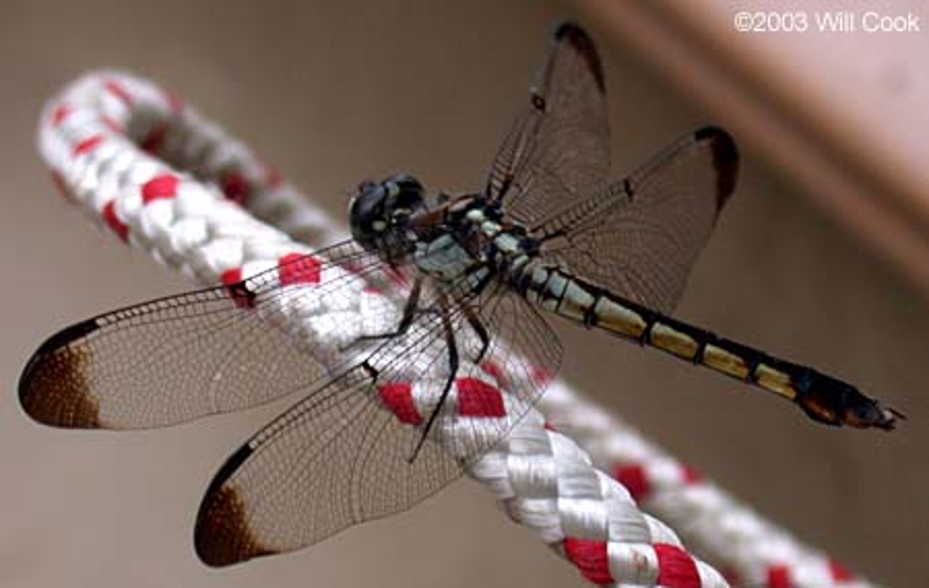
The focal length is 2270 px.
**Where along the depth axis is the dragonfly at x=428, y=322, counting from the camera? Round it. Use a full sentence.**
The dragonfly at x=428, y=322 appears at a camera distance of 22 centimetres.

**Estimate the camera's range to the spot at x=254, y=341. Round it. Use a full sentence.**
In camera coordinates, the spot at x=254, y=341 has a depth of 22 centimetres.

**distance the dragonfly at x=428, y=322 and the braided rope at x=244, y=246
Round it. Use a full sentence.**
Measured in 3D, the distance from the dragonfly at x=428, y=322 to the braided rope at x=244, y=246 is 2 centimetres.

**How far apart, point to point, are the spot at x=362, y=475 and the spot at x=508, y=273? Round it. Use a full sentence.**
As the crow flies, the spot at x=362, y=475 to the spot at x=508, y=273 is 3 centimetres.

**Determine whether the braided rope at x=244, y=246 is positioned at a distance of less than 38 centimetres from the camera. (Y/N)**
Y

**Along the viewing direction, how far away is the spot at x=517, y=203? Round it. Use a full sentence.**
Seen from the camera, the spot at x=517, y=203 lies at a depth of 24 centimetres.

